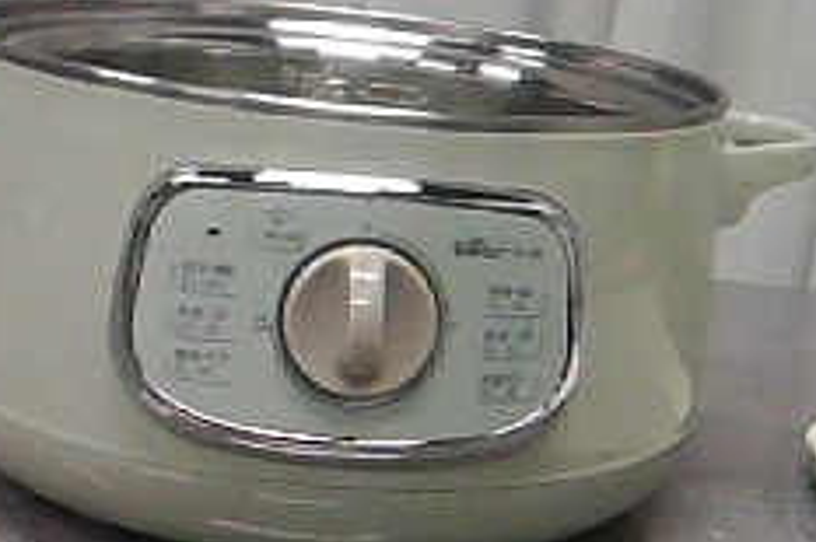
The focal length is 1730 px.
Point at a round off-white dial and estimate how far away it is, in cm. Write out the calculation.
Position in the image: (358, 319)
Endpoints: (281, 321), (439, 321)
Span in pixels = 439 - 281 = 158 px
Real span ≈ 3.9 cm
Depth = focal length × real span / span in pixels = 1730 × 3.9 / 158 = 42.7 cm
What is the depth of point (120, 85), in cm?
43.5
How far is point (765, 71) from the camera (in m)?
0.884
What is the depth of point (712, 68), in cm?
88.1
